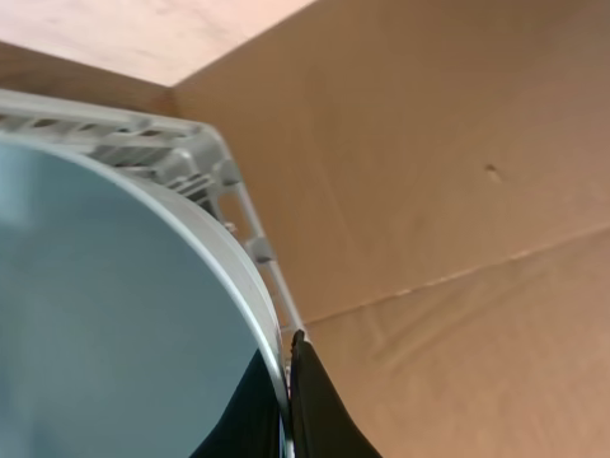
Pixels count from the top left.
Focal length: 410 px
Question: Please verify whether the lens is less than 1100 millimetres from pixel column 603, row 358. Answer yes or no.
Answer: Yes

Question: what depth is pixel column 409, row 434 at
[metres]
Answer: 0.624 metres

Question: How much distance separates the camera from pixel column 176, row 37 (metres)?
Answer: 0.477 metres

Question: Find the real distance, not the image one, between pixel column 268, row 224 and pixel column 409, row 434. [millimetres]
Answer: 376 millimetres

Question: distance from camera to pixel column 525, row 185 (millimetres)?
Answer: 523 millimetres

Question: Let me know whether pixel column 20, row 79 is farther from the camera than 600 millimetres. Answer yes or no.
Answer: No

